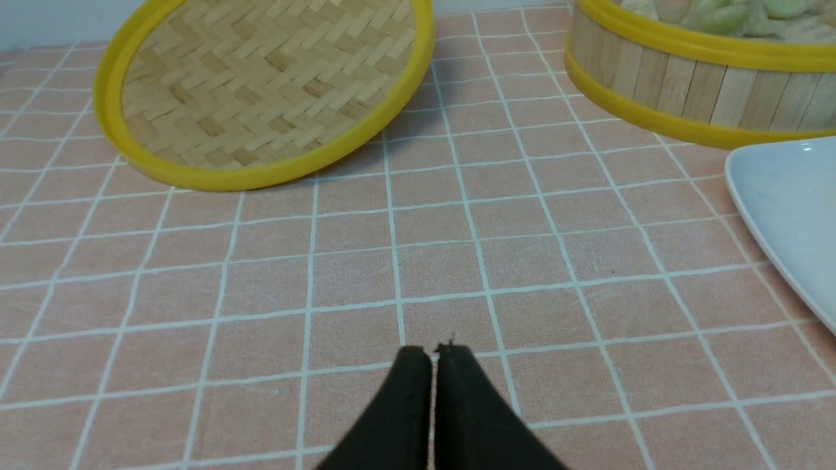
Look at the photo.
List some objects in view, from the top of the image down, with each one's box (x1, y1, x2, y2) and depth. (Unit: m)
yellow bamboo steamer basket: [93, 0, 434, 191]; 0.420 m
yellow bamboo steamer basket: [564, 0, 836, 149]; 0.386 m
white plate: [726, 136, 836, 334]; 0.344 m

